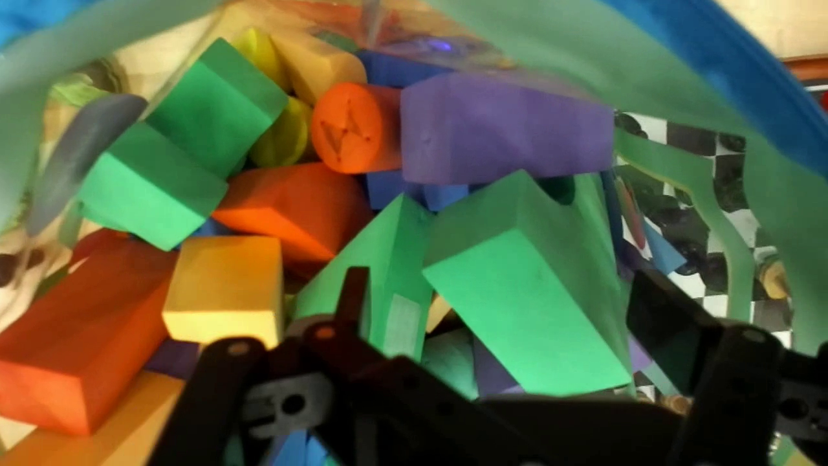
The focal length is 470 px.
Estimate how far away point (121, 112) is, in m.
0.182
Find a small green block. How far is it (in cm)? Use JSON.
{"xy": [152, 184], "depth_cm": 17.5}
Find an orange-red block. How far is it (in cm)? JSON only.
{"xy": [84, 323], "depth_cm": 20.1}
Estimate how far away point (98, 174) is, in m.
0.175
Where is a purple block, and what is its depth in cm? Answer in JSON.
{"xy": [505, 130], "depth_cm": 17.0}
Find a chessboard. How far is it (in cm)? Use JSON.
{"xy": [690, 139], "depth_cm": 37.0}
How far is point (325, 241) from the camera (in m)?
0.214
